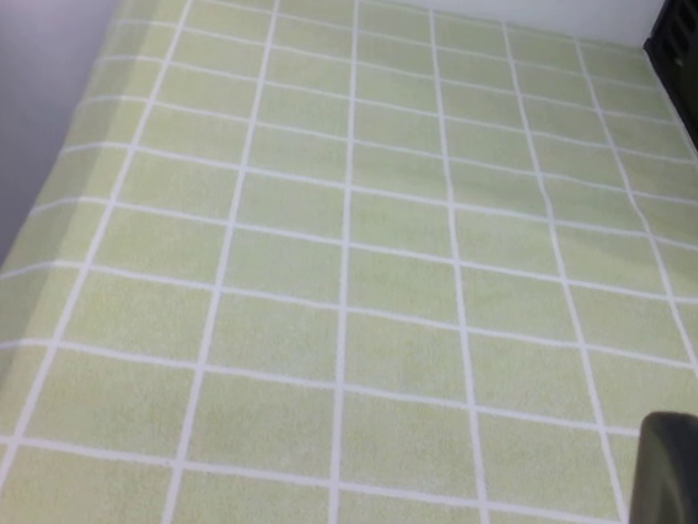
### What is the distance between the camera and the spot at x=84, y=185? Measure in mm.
361 millimeters.

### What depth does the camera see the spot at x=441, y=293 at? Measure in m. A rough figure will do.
0.35 meters.

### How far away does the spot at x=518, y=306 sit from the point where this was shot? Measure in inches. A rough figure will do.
14 inches.

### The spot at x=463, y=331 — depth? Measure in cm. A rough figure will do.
33 centimeters.

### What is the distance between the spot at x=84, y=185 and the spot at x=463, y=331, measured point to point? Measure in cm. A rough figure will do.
16 centimeters.

